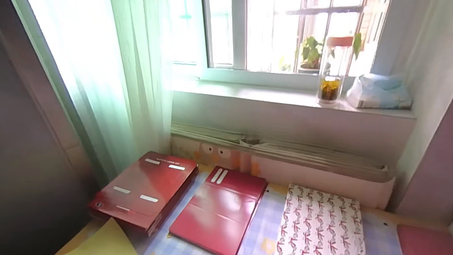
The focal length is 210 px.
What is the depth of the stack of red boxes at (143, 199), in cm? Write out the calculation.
Endpoints: (89, 207), (197, 164)
Physical span ≈ 36.3 cm
Apparent span = √((197 - 89)² + (207 - 164)²) = 116 px
Distance = focal length · physical span / apparent span = 210 · 36.3 / 116 = 65.7 cm
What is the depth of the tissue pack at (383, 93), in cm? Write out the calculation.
Endpoints: (346, 96), (411, 98)
Physical span ≈ 18.3 cm
Apparent span = √((411 - 346)² + (98 - 96)²) = 65 px
Distance = focal length · physical span / apparent span = 210 · 18.3 / 65 = 59.1 cm
